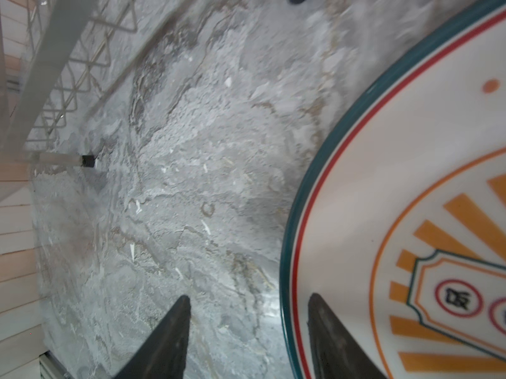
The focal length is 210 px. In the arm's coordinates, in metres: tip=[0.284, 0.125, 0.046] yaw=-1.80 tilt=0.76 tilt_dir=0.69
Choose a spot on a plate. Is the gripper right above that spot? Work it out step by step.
Plate: pixel (426, 234)
Spot straight below the gripper: (284, 281)
Offset right in the picture: about 0.061 m
Offset up in the picture: about 0.034 m
Picture right, in the arm's axes = (cos(yaw), sin(yaw)) = (cos(-1.80), sin(-1.80)) = (-0.227, -0.974)
Picture up, in the arm's axes = (-sin(yaw), cos(yaw)) = (0.974, -0.227)
Move = offset right * picture right + offset up * picture up = 0.061 * (-0.227, -0.974) + 0.034 * (0.974, -0.227) = (0.019, -0.067) m
New position = tip + move = (0.284, 0.125) + (0.019, -0.067) = (0.303, 0.058) m
Distance to move = sqrt(0.019^2 + (-0.067)^2) = 0.070 m
Lined up (within 0.02 m)? 0.070 >= 0.02, so no
